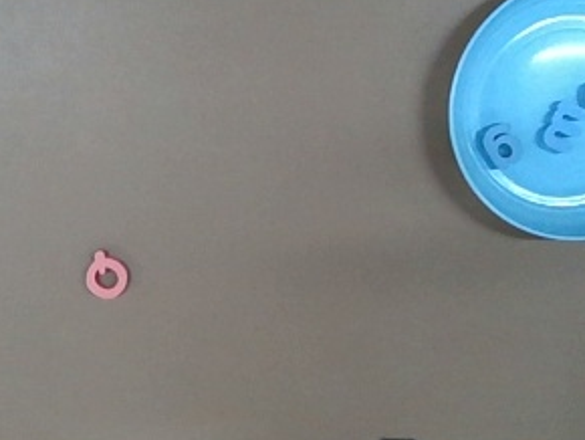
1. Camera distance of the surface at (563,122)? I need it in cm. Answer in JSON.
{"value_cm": 61.4}
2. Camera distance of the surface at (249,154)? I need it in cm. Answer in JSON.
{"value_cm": 60.5}
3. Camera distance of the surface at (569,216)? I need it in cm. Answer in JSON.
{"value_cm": 62.5}
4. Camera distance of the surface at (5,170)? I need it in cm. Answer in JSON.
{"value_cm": 58.8}
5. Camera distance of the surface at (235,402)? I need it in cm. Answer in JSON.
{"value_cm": 64.0}
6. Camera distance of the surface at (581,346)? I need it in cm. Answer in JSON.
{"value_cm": 66.0}
